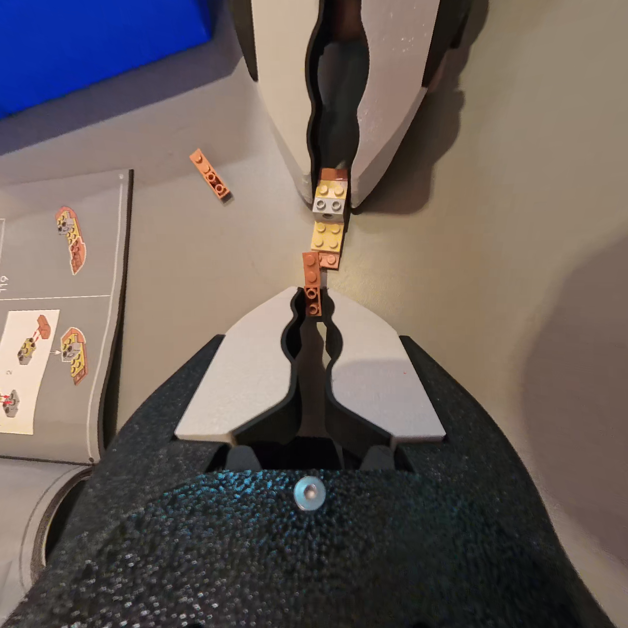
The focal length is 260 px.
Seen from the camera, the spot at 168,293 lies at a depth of 16.4 centimetres.
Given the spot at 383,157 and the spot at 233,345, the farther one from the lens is the spot at 383,157.
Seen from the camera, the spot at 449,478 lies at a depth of 5.5 centimetres.
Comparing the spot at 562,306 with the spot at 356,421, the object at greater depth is the spot at 562,306.
